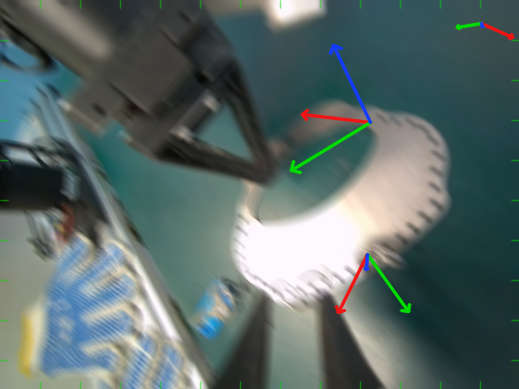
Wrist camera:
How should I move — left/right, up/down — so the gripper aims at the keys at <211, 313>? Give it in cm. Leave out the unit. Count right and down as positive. -6.6, 9.2
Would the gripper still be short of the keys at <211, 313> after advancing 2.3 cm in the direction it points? Yes.
